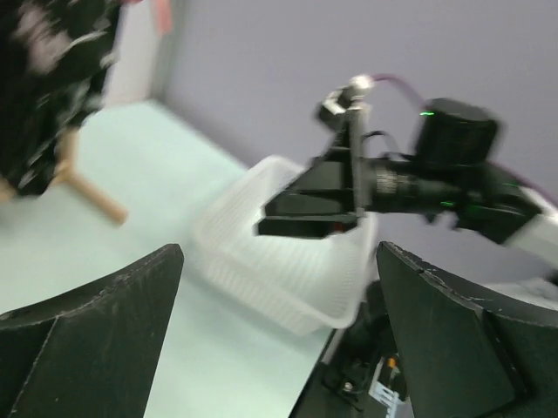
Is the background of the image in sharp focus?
No, the background appears noticeably blurred.
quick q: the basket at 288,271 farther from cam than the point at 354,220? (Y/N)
Y.
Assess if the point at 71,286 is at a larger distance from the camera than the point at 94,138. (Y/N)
N.
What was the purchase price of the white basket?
The photo cannot show its price.
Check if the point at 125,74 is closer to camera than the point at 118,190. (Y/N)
N.
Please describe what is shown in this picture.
The picture shows a pale green tabletop with a white plastic basket, a black robotic arm with a gripper extending from the right, a dark item near a wooden stand on the left, and the dark fingers of the camera's own gripper in the foreground.
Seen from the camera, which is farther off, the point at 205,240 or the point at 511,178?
The point at 205,240.
